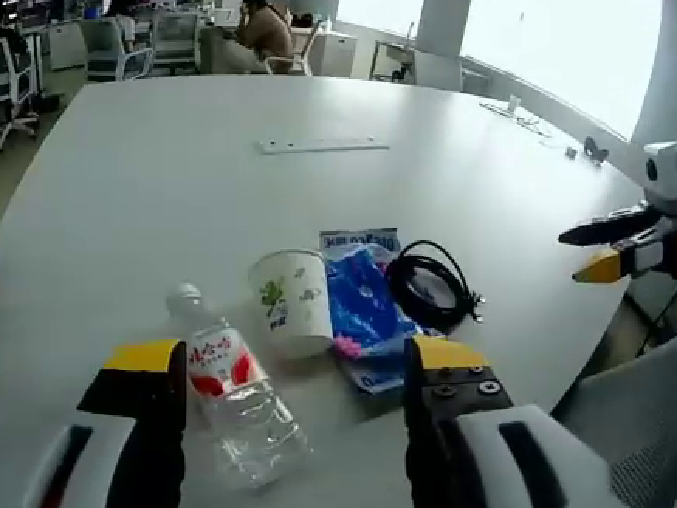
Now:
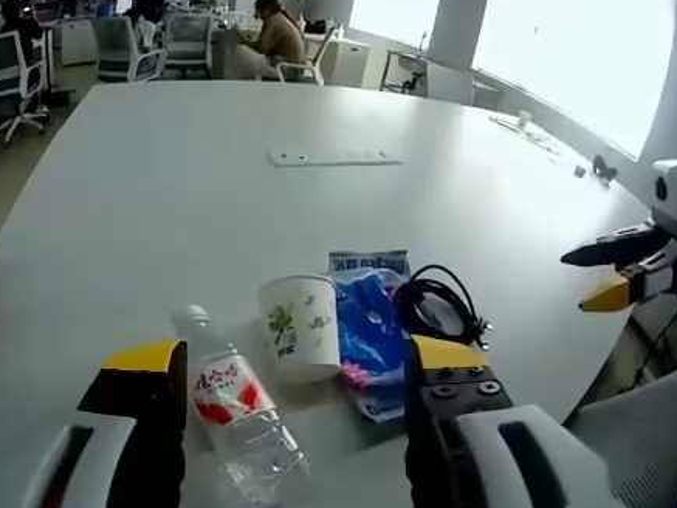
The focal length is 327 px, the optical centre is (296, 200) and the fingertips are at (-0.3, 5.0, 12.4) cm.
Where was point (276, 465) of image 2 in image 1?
[270, 436]
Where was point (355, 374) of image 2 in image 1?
[348, 346]
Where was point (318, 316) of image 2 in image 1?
[308, 288]
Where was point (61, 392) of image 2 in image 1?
[60, 386]
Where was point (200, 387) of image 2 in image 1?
[194, 361]
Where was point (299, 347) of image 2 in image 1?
[291, 319]
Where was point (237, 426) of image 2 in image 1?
[231, 399]
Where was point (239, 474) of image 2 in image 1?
[236, 450]
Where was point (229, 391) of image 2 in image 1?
[222, 363]
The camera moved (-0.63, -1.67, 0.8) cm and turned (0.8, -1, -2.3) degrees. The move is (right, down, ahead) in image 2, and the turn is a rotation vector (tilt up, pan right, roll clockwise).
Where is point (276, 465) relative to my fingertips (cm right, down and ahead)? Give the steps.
In image 1: (270, 436)
Lens distortion: too large to triangulate
Estimated depth ≈ 15.3 cm
Right of the camera ≈ -1.2 cm
Down from the camera ≈ 16.5 cm
From the fingertips = (right, down, depth) - fingertips = (-1.2, 16.5, 15.3) - (-0.3, 5.0, 12.4) = (-0.9, 11.5, 2.9) cm
Would closing now pinch that exact spot? no
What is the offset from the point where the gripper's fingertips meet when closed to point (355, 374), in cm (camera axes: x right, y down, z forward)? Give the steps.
In image 1: (348, 346)
Lens distortion: too large to triangulate
Estimated depth ≈ 24.2 cm
Right of the camera ≈ 4.9 cm
Down from the camera ≈ 14.5 cm
From the fingertips = (right, down, depth) - fingertips = (4.9, 14.5, 24.2) - (-0.3, 5.0, 12.4) = (5.2, 9.5, 11.8) cm
Would closing now pinch that exact spot? no
